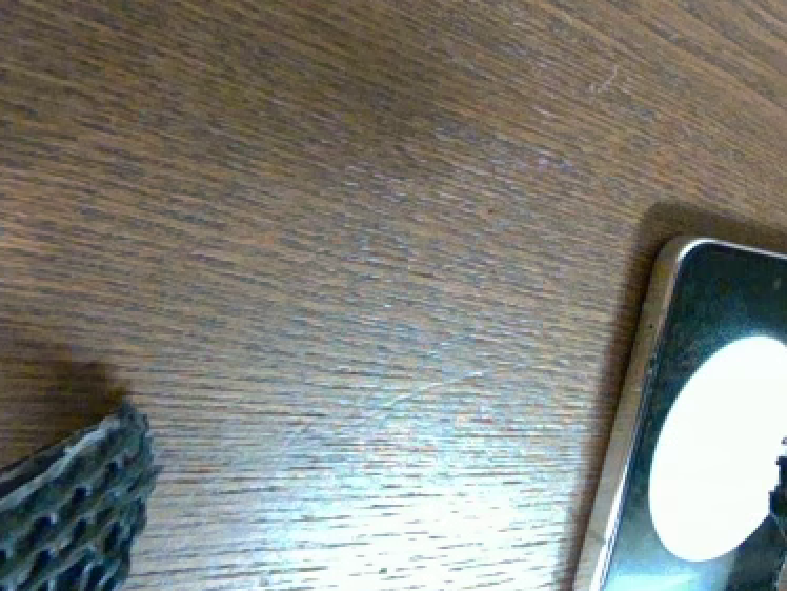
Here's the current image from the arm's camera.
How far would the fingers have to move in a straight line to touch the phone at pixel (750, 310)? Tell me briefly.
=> Right now, the phone at pixel (750, 310) is 3.6 in from the gripper tips.
